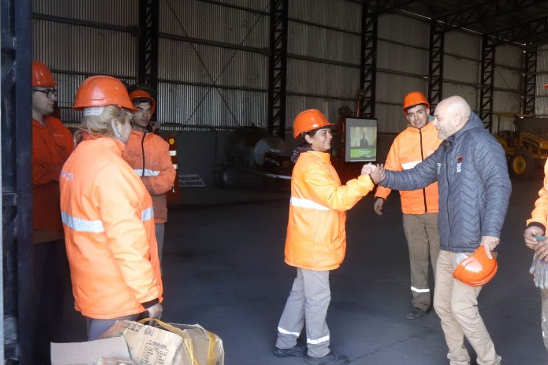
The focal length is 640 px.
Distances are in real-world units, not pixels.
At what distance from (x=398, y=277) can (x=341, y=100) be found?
14.7 m

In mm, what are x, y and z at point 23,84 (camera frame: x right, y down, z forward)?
(-923, -360, 2361)

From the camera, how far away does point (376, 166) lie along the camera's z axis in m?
4.37

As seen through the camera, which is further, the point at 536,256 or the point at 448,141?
the point at 448,141

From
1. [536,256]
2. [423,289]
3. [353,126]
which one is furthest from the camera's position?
[353,126]

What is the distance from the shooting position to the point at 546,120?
30003mm

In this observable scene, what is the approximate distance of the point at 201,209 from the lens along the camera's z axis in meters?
13.3

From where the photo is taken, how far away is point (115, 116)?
3173 millimetres

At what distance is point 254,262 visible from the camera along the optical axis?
26.6 feet

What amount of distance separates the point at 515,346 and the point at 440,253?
142cm

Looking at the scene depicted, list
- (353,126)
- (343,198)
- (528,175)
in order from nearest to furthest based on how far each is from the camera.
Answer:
(343,198), (353,126), (528,175)

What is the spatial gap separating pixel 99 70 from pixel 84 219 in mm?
12997

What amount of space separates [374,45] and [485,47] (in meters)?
8.46

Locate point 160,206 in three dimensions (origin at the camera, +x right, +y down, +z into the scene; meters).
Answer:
(-0.93, 0.19, 5.22)

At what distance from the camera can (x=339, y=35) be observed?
21275mm

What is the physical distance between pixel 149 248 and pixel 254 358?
1.71 metres

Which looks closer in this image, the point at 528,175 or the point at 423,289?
the point at 423,289

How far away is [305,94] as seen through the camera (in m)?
20.2

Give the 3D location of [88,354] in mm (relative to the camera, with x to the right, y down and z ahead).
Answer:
(-734, 681, 2530)

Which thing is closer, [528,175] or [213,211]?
[213,211]

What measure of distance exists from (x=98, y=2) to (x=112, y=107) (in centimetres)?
1280

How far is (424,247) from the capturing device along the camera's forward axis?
585 cm

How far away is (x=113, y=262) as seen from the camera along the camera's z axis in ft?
9.85
